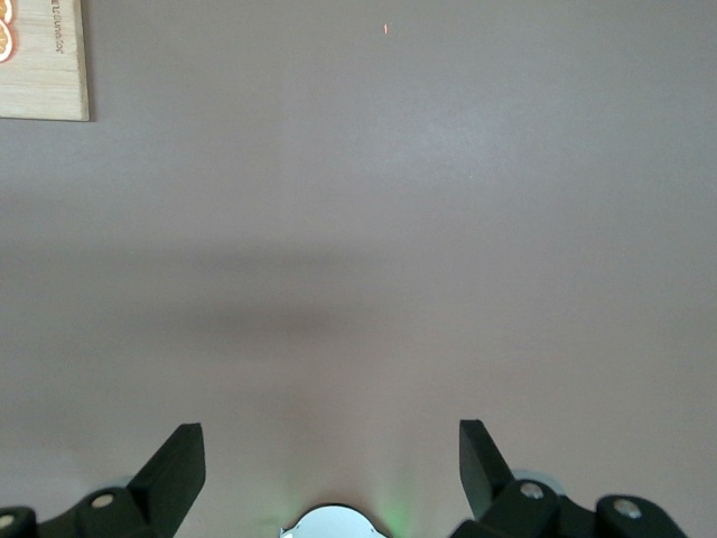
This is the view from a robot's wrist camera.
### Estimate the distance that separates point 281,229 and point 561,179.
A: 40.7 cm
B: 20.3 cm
A

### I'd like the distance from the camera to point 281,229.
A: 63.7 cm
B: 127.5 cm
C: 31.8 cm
A

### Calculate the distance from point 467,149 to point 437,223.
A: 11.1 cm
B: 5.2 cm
A

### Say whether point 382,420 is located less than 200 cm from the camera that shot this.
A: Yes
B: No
A

